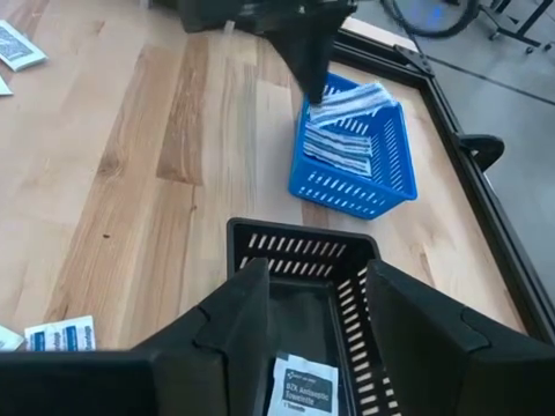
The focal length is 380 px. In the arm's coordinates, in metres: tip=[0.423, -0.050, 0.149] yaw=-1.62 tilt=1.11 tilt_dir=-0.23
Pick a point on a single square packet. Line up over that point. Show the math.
Single square packet: at (303, 387)
Where the gripper would land: (204, 406)
Gap right in the picture ≈ 0.060 m
Gap up in the picture ≈ 0.014 m
Picture right, in the arm's axes = (cos(yaw), sin(yaw)) = (cos(-1.62), sin(-1.62)) = (-0.049, -0.999)
Picture up, in the arm's axes = (-sin(yaw), cos(yaw)) = (0.999, -0.049)
Move = gap right * picture right + gap up * picture up = 0.060 * (-0.049, -0.999) + 0.014 * (0.999, -0.049) = (0.011, -0.061) m
Goal = tip + move = (0.423, -0.050) + (0.011, -0.061) = (0.434, -0.111) m
Length of the move = sqrt(0.011^2 + (-0.061)^2) = 0.062 m
Lined up already (within 0.02 m)? 0.062 >= 0.02, so no
